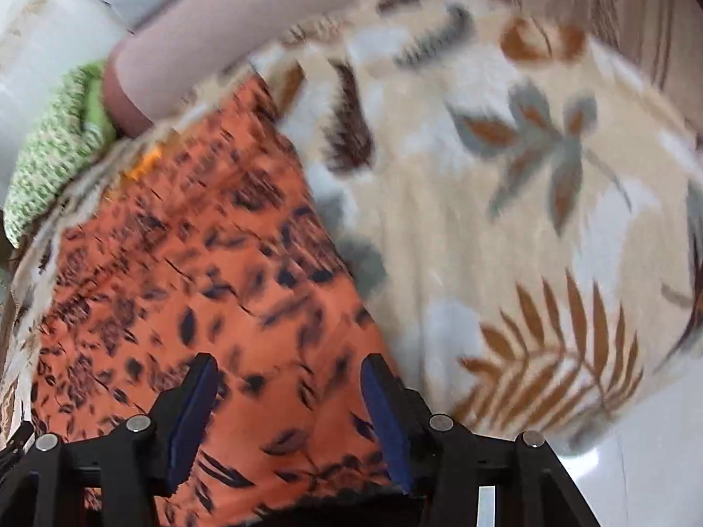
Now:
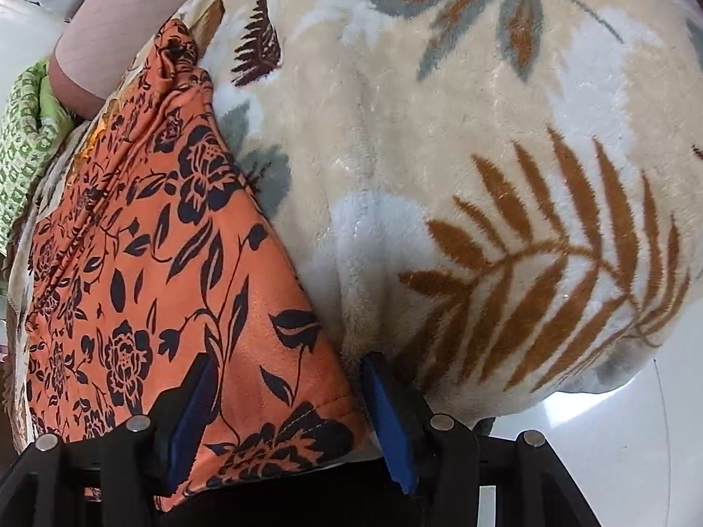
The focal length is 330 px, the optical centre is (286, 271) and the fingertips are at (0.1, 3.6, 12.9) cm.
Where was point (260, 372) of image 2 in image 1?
[351, 417]
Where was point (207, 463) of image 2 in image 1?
[279, 487]
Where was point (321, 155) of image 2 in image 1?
[420, 268]
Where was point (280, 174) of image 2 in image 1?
[373, 268]
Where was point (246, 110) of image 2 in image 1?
[341, 200]
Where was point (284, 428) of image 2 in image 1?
[366, 460]
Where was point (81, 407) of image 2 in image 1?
[112, 423]
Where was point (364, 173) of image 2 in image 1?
[447, 286]
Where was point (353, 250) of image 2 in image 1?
[434, 340]
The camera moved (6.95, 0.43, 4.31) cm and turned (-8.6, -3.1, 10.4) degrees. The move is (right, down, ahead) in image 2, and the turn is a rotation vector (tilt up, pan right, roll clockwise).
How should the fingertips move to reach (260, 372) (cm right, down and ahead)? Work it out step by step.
Match in image 1: (351, 417)
Lens distortion: too large to triangulate
Depth ≈ 13.2 cm
Right of the camera ≈ -1.0 cm
Down from the camera ≈ 4.2 cm
From the fingertips = (right, down, depth) - fingertips = (-1.0, 4.2, 13.2) - (0.1, 3.6, 12.9) = (-1.1, 0.6, 0.3) cm
Would closing now pinch that exact spot? yes
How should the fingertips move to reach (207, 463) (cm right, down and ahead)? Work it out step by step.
Match in image 1: (279, 487)
Lens distortion: too large to triangulate
Depth ≈ 14.2 cm
Right of the camera ≈ -4.0 cm
Down from the camera ≈ 9.6 cm
From the fingertips = (right, down, depth) - fingertips = (-4.0, 9.6, 14.2) - (0.1, 3.6, 12.9) = (-4.1, 6.0, 1.3) cm
Would closing now pinch that exact spot? no
